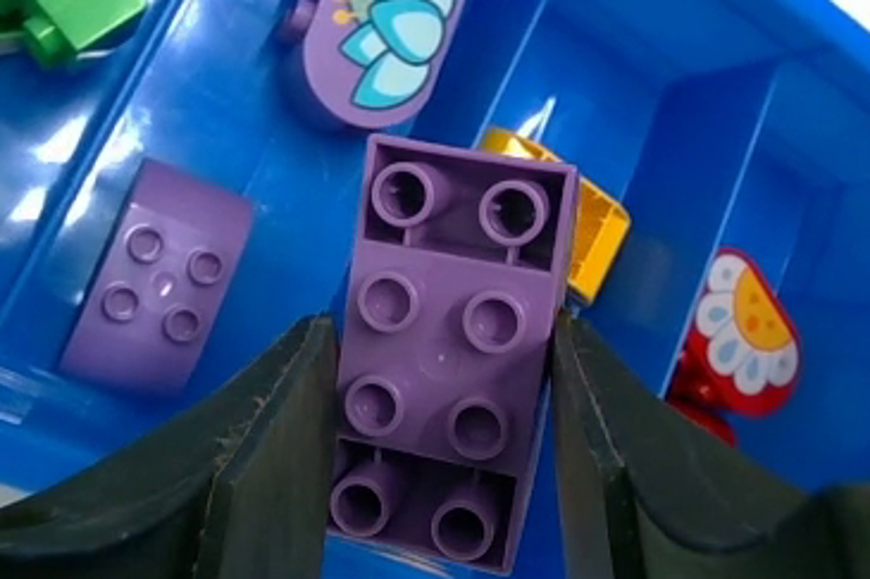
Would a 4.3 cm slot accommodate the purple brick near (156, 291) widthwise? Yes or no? Yes.
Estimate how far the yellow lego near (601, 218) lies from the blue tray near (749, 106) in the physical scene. Best guess: 5.8 cm.
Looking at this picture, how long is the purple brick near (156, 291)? Somewhere around 5.7 cm.
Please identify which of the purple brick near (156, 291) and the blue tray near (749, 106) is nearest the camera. The purple brick, I think.
